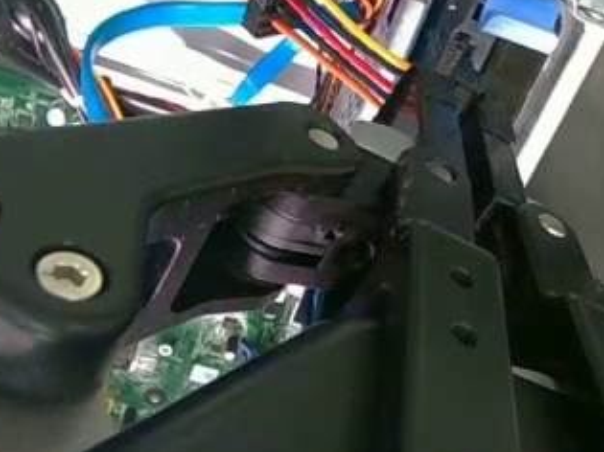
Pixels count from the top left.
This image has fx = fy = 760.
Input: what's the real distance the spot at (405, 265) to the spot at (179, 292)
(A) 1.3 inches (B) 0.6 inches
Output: A
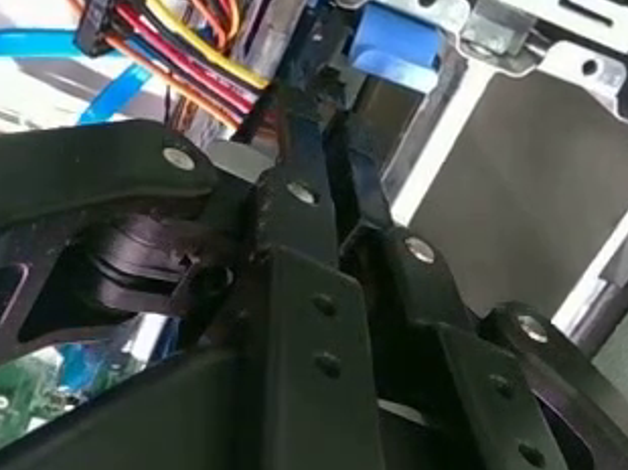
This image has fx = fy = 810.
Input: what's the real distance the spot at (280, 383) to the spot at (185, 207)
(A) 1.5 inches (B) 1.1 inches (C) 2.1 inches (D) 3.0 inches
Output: A
